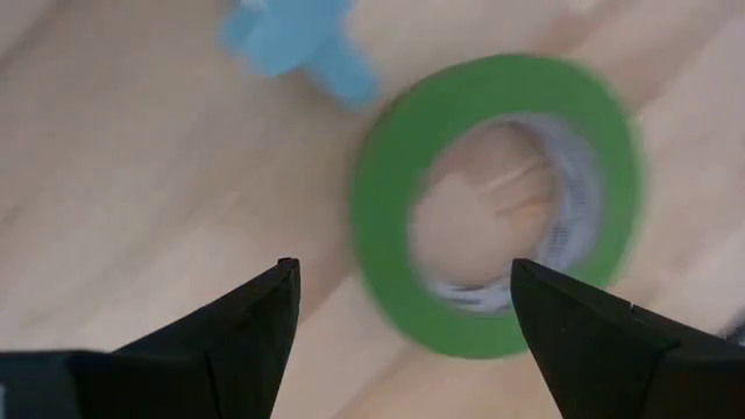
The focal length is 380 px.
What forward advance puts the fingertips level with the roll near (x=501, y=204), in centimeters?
About 6.4 cm.
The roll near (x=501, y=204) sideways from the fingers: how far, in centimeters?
4.6 cm to the right to line up with the roll near (x=501, y=204).
